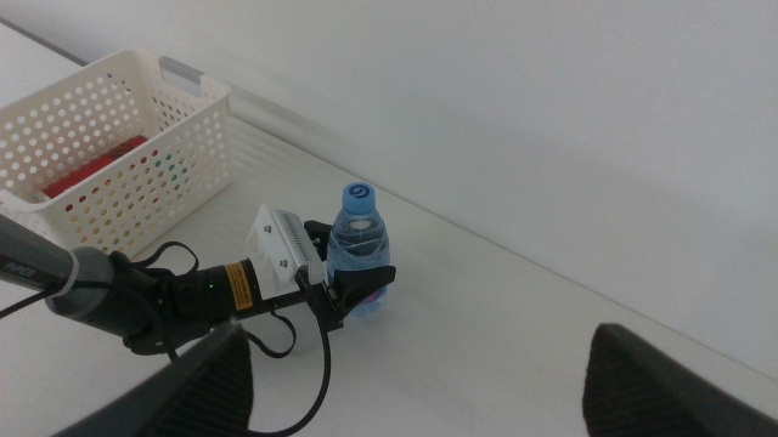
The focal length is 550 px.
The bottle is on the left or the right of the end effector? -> left
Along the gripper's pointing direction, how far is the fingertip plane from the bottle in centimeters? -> about 39.5 cm
